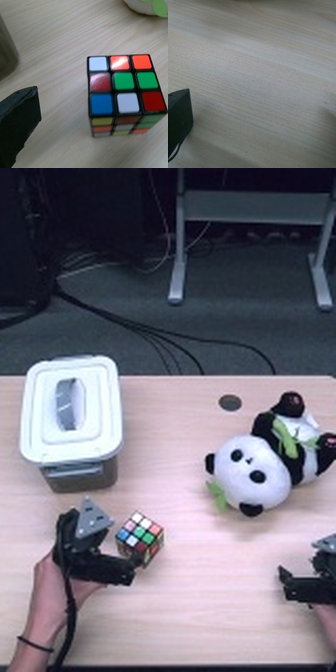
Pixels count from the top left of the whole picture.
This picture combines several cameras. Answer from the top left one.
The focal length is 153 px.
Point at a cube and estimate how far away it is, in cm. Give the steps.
Location: (124, 94)
Edge pixels: (88, 96), (161, 94)
Size in the image = √((161 - 88)² + (96 - 94)²) = 73 px
Real size ≈ 5.5 cm
Distance = focal length × real size / size in the image = 153 × 5.5 / 73 = 11.5 cm
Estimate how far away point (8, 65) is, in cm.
18.3
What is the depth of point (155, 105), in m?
0.109
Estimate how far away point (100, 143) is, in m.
0.150
